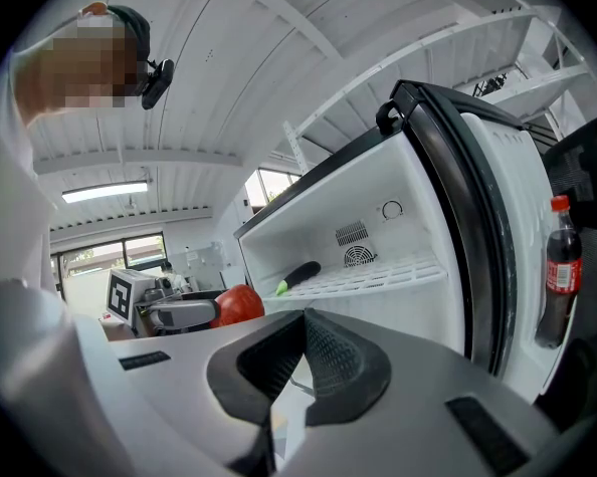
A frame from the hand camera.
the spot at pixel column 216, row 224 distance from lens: 135.8 inches
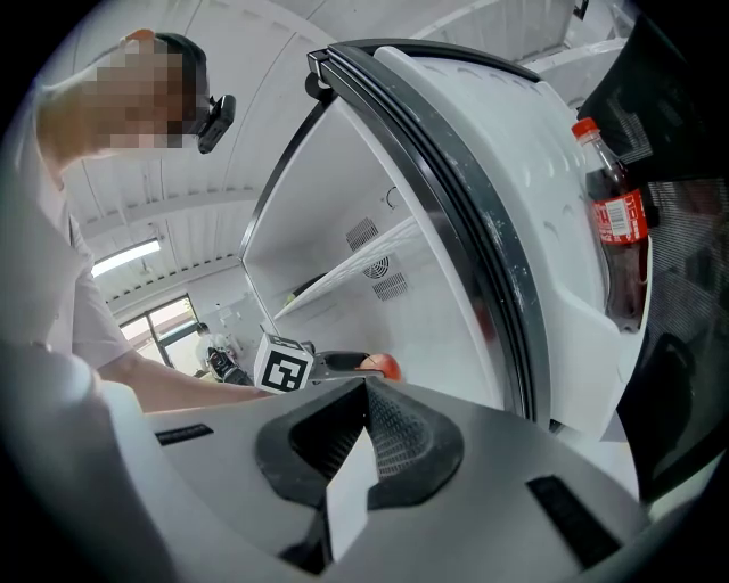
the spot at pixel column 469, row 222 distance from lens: 3.2 inches
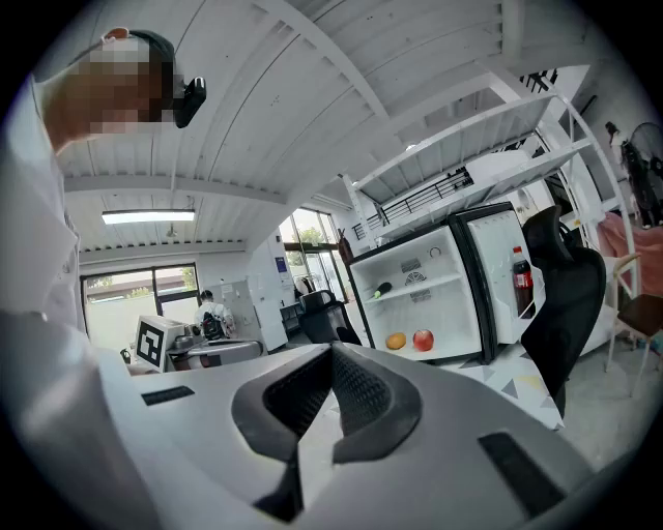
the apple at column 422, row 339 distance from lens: 19.6 inches
